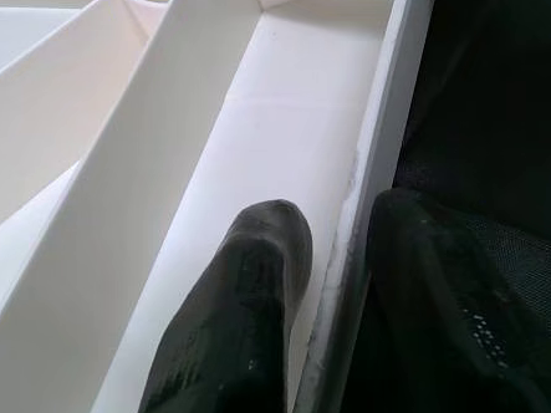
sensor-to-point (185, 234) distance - 145mm
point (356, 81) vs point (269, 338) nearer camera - point (269, 338)
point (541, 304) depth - 99mm
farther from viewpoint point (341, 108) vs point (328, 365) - point (341, 108)
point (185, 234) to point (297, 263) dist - 66mm
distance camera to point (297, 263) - 85mm
